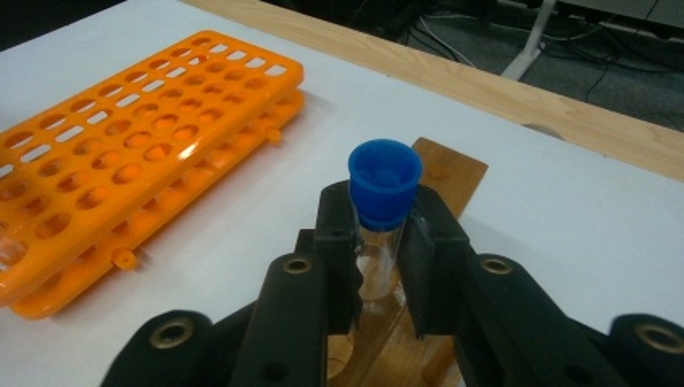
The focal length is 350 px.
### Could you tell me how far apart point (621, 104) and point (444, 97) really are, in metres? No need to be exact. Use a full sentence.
The Euclidean distance from point (621, 104) to point (444, 97) measures 1.41 metres.

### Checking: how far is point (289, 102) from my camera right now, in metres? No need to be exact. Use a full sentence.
The distance between the camera and point (289, 102) comes out to 0.29 metres.

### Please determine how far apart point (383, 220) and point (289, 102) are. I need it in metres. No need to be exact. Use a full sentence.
The Euclidean distance from point (383, 220) to point (289, 102) measures 0.24 metres.

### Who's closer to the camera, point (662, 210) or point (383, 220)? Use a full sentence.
Point (662, 210) and point (383, 220) differ in depth, and the closer of them is point (383, 220).

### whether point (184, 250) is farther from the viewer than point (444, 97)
no

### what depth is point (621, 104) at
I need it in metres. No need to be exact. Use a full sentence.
Relative to the camera, point (621, 104) sits at a depth of 1.32 metres.

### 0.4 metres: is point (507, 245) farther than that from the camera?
no

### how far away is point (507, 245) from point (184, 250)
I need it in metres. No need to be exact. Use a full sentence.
The distance from point (184, 250) to point (507, 245) is 0.21 metres.

